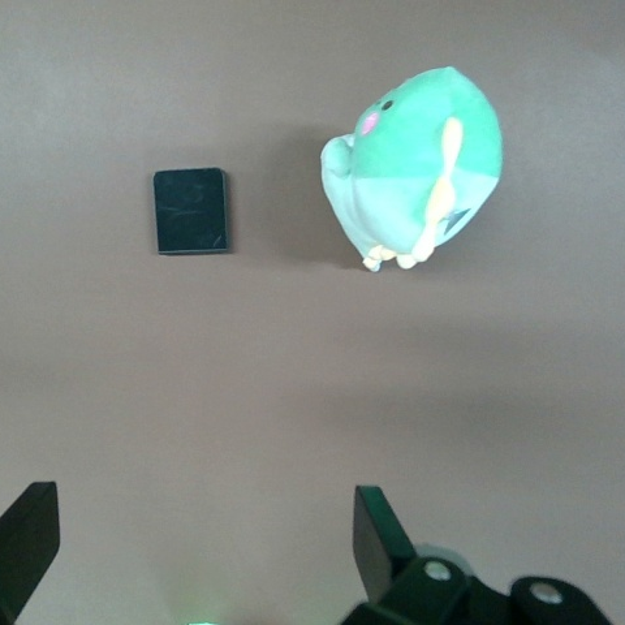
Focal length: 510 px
Q: How far forward must the end effector still travel before its fingertips draw level with the plush dinosaur located at <406, 181>?
A: 7 in
Q: left or right of the gripper, the plush dinosaur located at <406, 181>?
A: right
Q: As the gripper's camera sees it, which way, up or down, to aim at the plush dinosaur located at <406, 181>?
A: up
